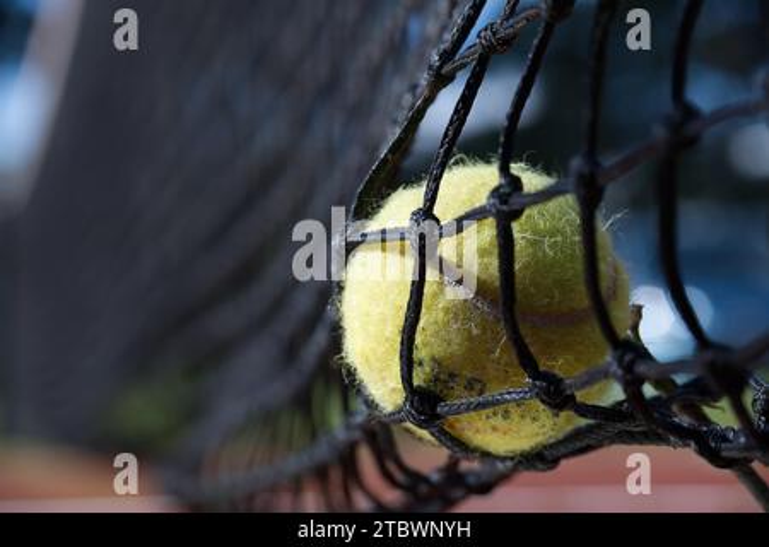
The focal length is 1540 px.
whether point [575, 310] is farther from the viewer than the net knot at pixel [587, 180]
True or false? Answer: true
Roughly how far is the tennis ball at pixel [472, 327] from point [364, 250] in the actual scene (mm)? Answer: 41 mm
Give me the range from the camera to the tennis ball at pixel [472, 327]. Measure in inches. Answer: 14.4 in
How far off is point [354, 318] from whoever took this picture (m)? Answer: 0.392 m
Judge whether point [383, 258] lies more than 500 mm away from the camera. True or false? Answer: false
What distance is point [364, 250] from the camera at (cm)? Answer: 39.1 cm
